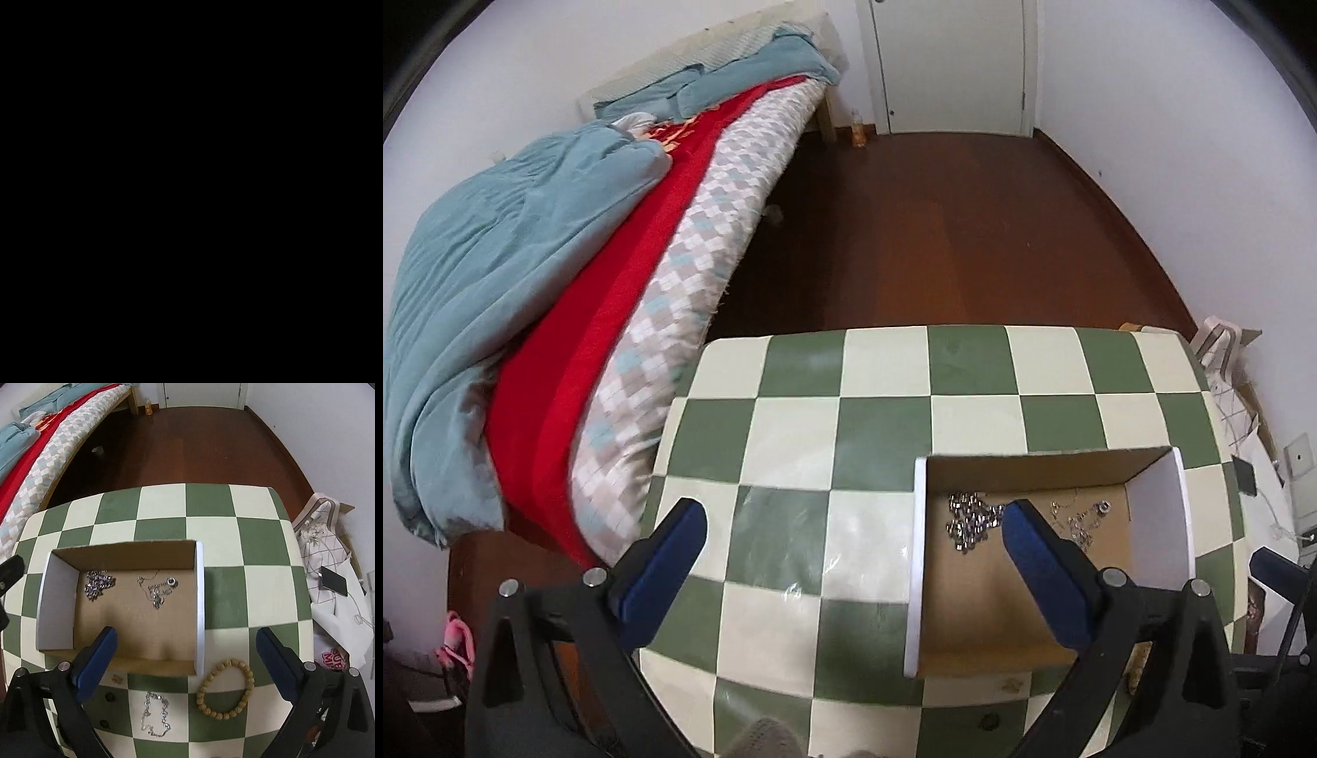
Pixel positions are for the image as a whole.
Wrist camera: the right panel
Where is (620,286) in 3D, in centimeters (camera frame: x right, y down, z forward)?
(-30.7, -14.6, 38.5)

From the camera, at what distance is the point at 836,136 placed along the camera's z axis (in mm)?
1670

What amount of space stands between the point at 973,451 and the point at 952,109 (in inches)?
82.49

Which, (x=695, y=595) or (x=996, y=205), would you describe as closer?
(x=695, y=595)

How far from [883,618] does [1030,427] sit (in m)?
0.184

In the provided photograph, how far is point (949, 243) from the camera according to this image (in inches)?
41.58

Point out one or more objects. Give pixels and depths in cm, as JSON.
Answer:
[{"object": "box", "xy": [917, 560], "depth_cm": 16.4}]

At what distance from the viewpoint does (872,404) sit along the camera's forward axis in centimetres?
29.5

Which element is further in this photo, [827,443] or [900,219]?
[900,219]

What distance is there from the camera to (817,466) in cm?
27.5

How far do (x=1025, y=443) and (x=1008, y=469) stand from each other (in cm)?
7.1

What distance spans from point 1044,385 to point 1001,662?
0.222 m

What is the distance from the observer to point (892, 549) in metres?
0.235

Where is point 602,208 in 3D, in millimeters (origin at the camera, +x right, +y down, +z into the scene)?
(-424, -319, 434)

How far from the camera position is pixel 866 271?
1.033 meters

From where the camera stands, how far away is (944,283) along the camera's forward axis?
96.6 centimetres

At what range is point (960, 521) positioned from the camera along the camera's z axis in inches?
9.17

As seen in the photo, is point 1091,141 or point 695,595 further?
point 1091,141
